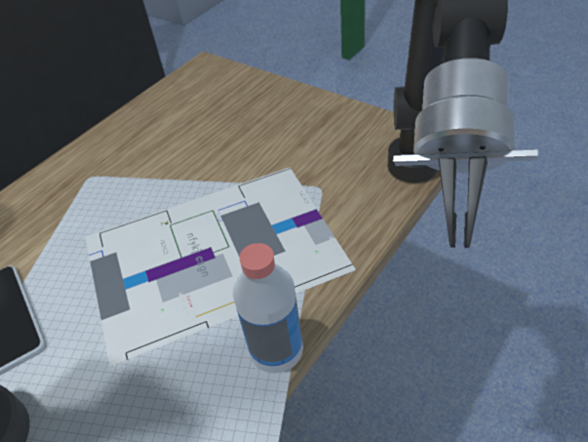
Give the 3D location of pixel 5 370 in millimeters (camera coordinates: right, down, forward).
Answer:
(-315, 163, 588)

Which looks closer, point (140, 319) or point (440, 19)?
point (440, 19)

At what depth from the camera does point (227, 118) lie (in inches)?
34.56

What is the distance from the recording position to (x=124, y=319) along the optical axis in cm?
62.3

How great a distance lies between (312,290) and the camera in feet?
2.064

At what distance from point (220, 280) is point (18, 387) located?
24.4 cm

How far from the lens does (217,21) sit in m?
2.448

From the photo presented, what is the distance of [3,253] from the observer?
2.341 feet

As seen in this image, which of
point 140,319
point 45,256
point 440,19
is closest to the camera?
point 440,19

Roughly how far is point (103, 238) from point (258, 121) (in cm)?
30.7

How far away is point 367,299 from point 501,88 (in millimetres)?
946

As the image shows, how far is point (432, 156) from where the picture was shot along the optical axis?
474 millimetres

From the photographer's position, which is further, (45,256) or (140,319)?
(45,256)

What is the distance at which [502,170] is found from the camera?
1625 millimetres

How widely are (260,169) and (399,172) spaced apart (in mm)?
199

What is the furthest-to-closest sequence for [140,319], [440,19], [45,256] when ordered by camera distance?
[45,256] → [140,319] → [440,19]

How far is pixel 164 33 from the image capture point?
2415 mm

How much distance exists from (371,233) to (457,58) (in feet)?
0.861

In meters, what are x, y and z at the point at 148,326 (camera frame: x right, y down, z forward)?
(-0.166, 0.120, 0.614)

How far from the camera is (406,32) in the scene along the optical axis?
223.7 cm

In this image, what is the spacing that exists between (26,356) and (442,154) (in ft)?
1.602

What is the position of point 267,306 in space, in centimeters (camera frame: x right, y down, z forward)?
(-2.3, 7.7, 47.9)
